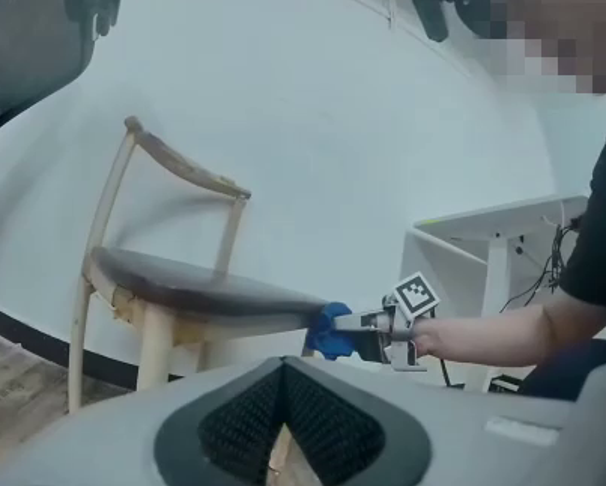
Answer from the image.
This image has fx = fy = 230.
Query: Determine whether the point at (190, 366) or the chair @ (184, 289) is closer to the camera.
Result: The chair @ (184, 289)
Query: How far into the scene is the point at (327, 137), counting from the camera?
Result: 80.9 cm
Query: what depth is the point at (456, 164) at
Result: 109.9 cm
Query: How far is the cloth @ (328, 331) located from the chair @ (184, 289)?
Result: 29.5 cm
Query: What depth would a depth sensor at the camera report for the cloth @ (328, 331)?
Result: 39.0 cm
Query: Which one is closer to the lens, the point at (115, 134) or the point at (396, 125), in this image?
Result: The point at (115, 134)
